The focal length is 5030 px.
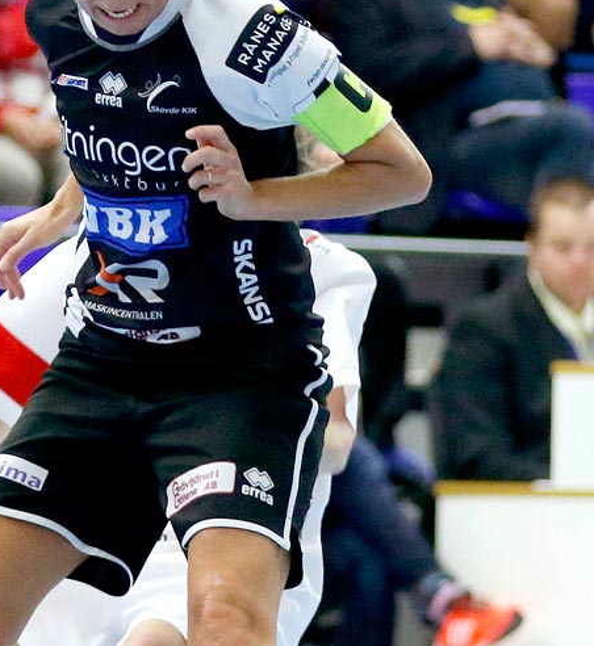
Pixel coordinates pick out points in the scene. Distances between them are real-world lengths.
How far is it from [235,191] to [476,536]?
8.80 meters

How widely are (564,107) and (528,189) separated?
37 cm

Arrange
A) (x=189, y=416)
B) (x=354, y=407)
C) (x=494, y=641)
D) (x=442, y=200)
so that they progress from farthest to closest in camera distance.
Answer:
(x=442, y=200) → (x=494, y=641) → (x=354, y=407) → (x=189, y=416)

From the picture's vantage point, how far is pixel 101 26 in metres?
7.08

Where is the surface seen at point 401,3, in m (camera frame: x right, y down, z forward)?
(0.38, -1.16, 18.24)

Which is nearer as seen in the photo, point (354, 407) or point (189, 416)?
point (189, 416)

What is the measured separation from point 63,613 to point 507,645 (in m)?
5.91

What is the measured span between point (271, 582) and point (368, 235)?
10248 millimetres

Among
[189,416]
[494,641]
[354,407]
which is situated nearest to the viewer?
[189,416]

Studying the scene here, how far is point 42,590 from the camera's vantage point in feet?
23.7

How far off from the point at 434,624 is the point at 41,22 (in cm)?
812

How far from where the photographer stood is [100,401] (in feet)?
23.7

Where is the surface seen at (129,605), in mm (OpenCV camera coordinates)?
(-318, 538, 9549)

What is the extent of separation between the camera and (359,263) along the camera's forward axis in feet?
30.6

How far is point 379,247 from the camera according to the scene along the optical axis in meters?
16.2

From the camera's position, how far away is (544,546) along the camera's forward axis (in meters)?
15.2

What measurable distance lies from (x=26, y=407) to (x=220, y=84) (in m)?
0.71

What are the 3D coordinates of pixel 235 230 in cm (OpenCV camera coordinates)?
(-9, -13, 706)

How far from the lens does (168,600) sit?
9230mm

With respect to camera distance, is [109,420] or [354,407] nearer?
[109,420]

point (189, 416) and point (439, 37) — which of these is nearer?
point (189, 416)

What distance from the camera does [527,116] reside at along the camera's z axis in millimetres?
17757

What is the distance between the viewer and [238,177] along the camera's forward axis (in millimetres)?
6725
